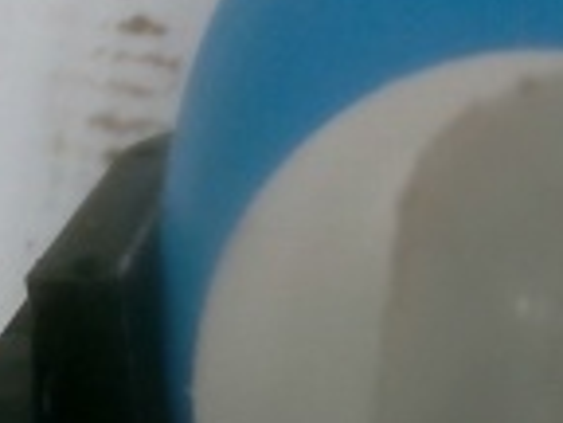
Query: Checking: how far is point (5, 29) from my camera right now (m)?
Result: 0.294 metres
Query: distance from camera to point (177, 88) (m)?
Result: 0.288 metres
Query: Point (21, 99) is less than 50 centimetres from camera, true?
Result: Yep
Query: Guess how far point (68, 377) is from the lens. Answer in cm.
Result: 8.0 centimetres
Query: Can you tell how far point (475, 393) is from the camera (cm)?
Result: 6.1 centimetres
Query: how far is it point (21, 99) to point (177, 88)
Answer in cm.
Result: 5.5 centimetres
